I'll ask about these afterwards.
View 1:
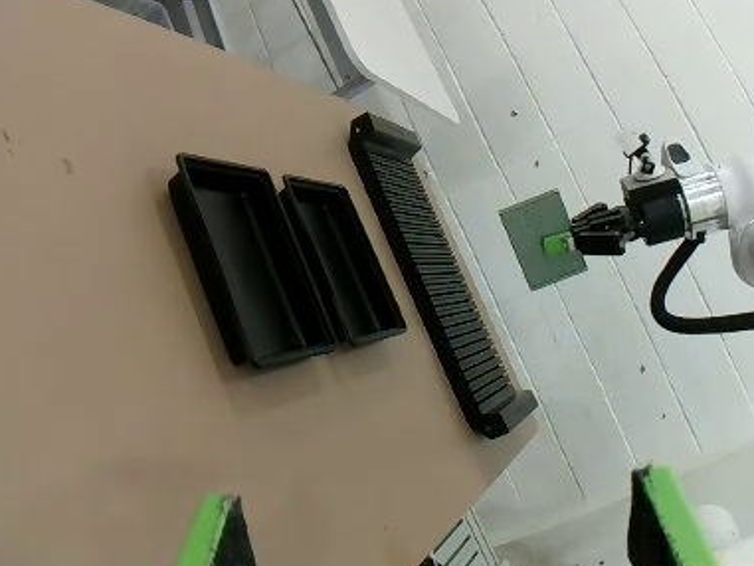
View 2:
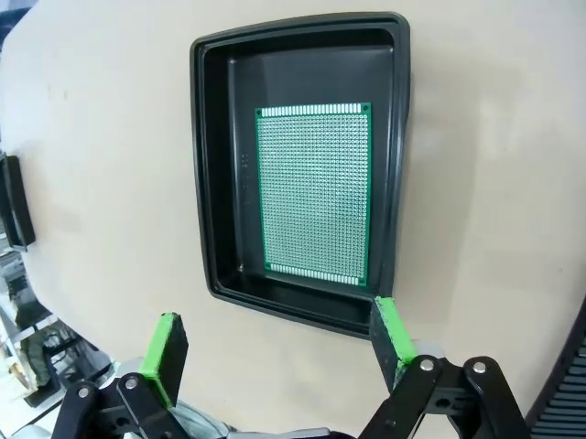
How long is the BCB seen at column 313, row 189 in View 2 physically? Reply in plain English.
I'd guess 12.0 cm.
